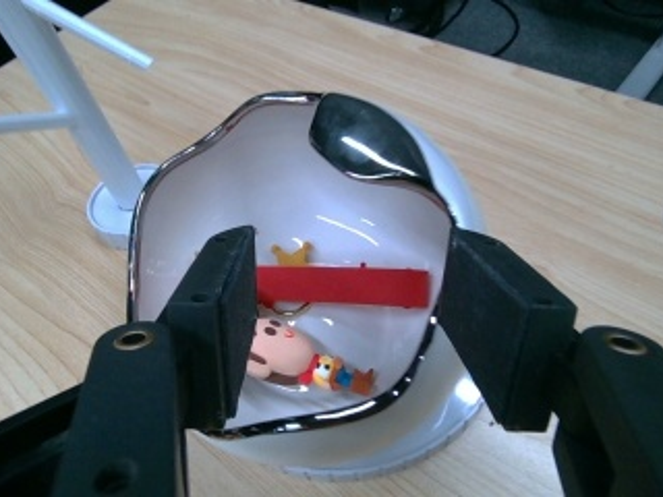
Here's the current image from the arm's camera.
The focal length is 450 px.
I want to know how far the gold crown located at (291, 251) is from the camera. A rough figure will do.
8 inches
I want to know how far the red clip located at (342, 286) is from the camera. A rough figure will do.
8 inches
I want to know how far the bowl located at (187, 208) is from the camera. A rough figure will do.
8 inches
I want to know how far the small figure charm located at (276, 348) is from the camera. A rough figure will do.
8 inches
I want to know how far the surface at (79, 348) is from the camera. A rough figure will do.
9 inches
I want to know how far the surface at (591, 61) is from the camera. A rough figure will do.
51 inches
